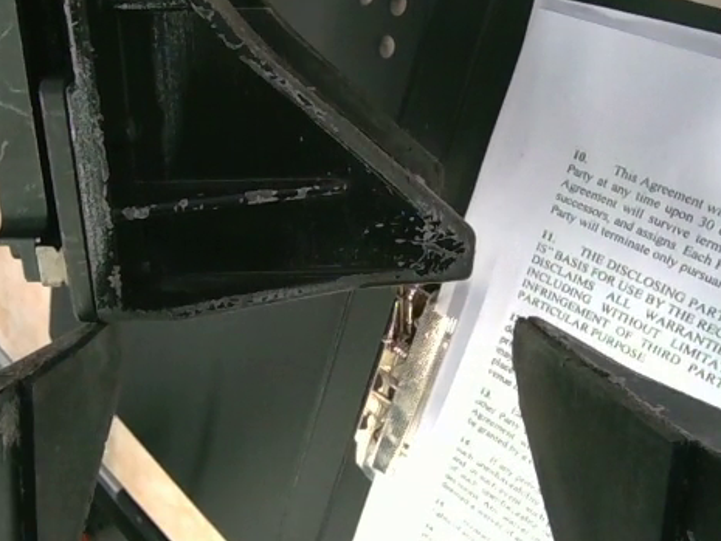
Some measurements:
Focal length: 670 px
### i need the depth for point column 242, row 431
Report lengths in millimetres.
332 millimetres.

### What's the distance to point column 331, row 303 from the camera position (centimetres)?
Estimated at 27.5 centimetres.

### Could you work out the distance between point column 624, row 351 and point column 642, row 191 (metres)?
Somewhere around 0.047 metres.

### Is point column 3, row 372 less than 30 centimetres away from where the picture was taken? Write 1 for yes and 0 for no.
1

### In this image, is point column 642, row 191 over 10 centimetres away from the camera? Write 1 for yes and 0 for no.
1

